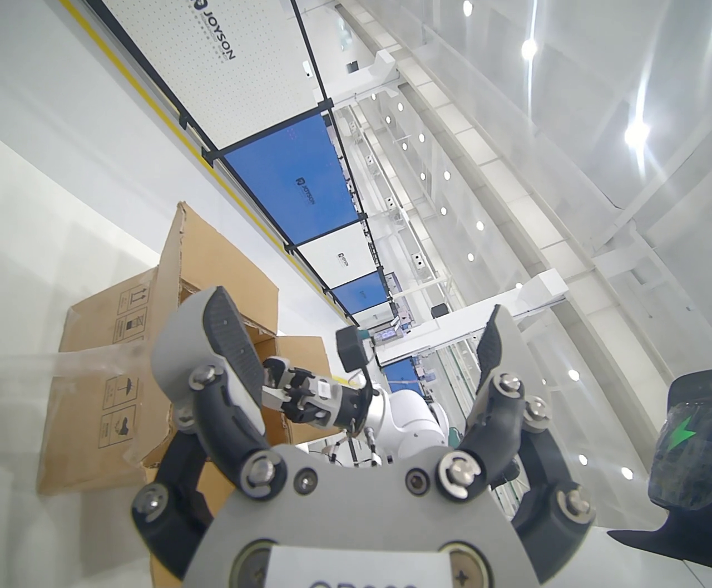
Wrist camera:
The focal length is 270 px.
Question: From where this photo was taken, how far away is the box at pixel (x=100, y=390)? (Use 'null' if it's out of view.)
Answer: The box at pixel (x=100, y=390) sits about 27cm away.

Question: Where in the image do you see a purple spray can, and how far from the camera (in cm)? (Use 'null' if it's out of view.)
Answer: null

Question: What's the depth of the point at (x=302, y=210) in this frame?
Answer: Roughly 310cm.

